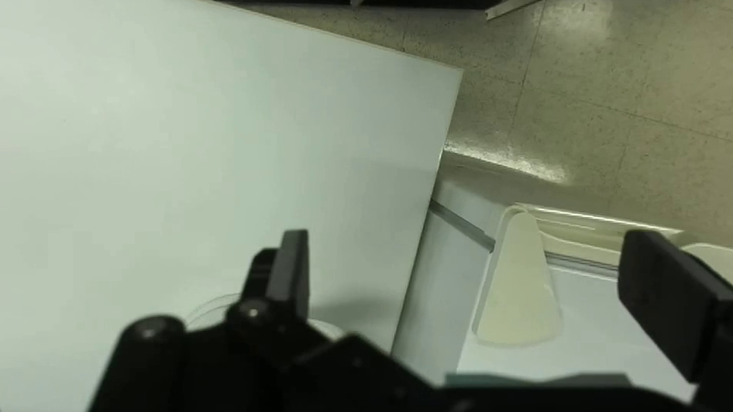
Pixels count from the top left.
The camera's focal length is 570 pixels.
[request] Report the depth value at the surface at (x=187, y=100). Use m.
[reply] 0.528 m
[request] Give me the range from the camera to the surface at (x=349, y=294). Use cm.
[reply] 61.1 cm
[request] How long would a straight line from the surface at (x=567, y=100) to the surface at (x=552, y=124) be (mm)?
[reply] 75 mm
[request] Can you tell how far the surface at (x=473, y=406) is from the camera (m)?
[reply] 0.083 m
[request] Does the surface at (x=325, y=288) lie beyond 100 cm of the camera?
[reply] no
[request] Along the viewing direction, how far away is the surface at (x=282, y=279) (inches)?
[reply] 5.2 in
